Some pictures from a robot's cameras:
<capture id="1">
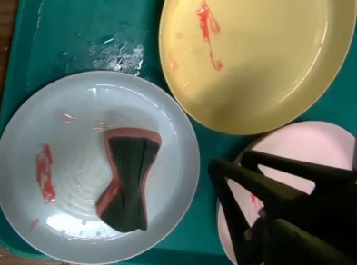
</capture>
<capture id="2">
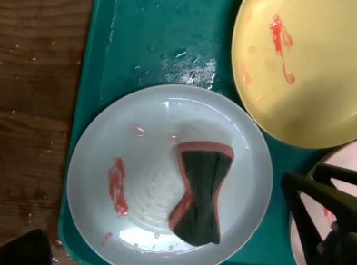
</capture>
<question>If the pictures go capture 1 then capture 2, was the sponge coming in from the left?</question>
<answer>yes</answer>
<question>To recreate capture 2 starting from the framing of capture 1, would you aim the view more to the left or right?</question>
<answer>left</answer>
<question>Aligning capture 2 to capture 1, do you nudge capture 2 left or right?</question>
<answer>left</answer>
